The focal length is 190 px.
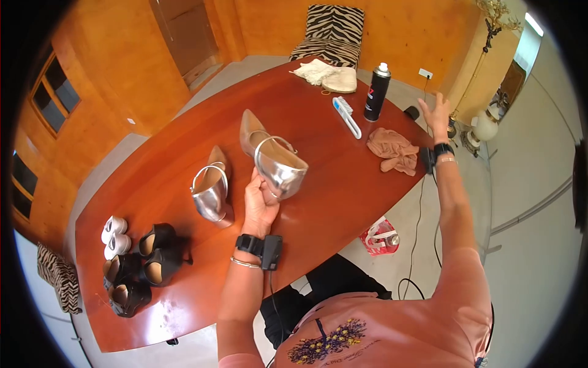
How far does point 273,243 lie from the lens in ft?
1.108

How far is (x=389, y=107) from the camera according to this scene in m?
0.564

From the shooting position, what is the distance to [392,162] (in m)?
0.450

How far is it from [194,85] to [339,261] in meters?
2.627

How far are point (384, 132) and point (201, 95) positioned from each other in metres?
2.173

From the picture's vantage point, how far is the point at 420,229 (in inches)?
42.20

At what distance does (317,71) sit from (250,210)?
594mm

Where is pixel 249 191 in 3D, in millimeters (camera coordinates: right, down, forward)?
(-98, 11, 365)

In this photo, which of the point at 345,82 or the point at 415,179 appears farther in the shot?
the point at 345,82

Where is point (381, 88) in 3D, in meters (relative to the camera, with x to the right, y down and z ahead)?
(0.225, -0.266, 0.431)

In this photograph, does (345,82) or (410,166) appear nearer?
(410,166)

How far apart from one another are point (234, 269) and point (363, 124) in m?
0.560

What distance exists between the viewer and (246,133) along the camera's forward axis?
15.04 inches

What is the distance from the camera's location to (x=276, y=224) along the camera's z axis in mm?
439

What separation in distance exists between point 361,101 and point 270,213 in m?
0.505

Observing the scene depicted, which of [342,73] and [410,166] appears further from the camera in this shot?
[342,73]

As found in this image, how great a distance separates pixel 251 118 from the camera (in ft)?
1.348

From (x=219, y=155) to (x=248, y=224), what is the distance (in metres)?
0.228

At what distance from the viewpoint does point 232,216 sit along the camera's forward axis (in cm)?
42.2

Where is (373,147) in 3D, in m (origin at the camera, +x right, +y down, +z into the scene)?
(0.201, -0.105, 0.473)

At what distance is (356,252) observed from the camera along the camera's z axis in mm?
1126
